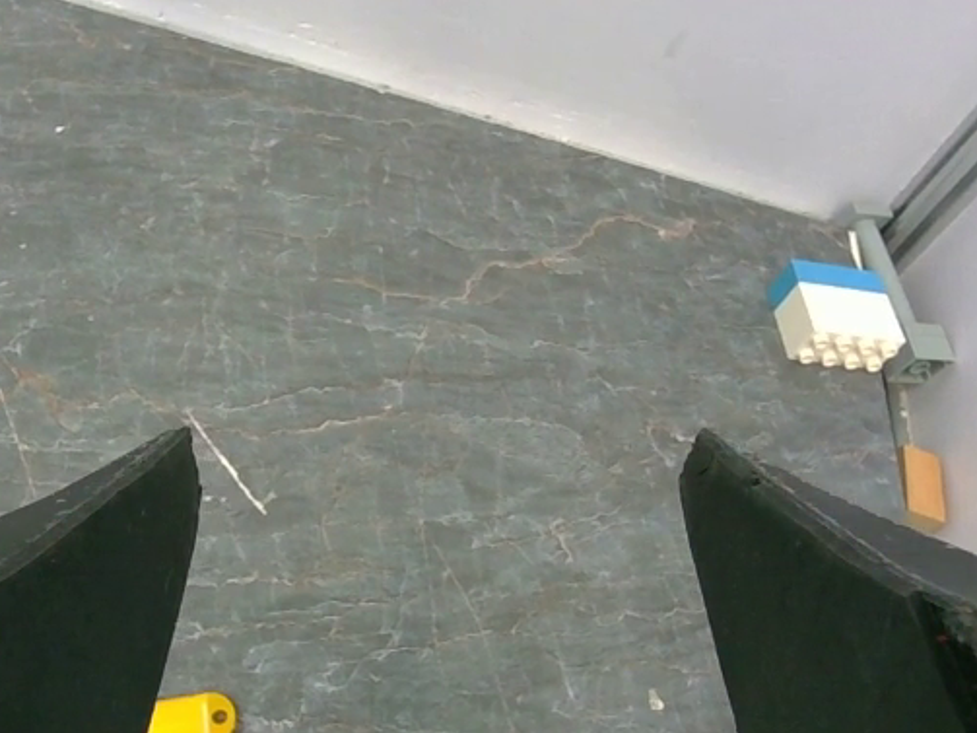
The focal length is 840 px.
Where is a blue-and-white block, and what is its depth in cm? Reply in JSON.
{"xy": [832, 308], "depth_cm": 51.8}
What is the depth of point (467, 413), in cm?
45.3
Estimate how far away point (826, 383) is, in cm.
52.0
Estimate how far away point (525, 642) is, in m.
0.39
